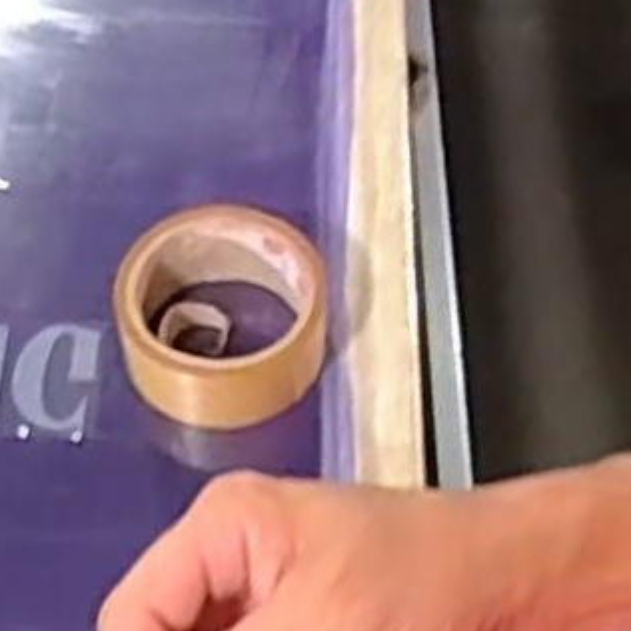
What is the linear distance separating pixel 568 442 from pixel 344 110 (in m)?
0.915

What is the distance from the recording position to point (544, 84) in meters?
1.770

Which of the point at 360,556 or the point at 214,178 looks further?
the point at 214,178

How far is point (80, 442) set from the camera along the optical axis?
611mm

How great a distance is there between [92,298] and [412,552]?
326mm

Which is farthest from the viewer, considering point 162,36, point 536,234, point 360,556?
point 536,234

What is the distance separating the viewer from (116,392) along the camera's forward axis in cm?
62.9

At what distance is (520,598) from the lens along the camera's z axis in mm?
377

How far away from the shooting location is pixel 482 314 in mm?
1639

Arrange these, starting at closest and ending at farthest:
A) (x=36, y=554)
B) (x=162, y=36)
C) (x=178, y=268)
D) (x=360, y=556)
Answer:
1. (x=360, y=556)
2. (x=36, y=554)
3. (x=178, y=268)
4. (x=162, y=36)

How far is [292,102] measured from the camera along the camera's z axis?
0.711 metres

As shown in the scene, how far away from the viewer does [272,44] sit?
73.2 centimetres

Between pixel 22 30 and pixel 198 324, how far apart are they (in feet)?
0.728

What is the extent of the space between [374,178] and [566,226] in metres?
1.064

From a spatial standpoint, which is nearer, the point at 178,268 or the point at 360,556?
the point at 360,556

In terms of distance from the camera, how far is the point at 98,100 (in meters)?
0.709

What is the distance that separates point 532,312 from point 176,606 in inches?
51.98

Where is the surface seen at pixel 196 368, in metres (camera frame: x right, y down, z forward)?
(-0.051, 0.022, 0.576)

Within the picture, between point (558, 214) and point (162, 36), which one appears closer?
point (162, 36)

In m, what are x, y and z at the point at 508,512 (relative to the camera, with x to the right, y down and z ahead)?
(0.054, 0.055, 0.381)

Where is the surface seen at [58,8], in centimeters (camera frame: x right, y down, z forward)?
(-14.4, -17.2, 74.5)

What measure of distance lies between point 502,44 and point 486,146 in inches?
6.12

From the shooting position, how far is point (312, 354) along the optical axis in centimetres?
60.9
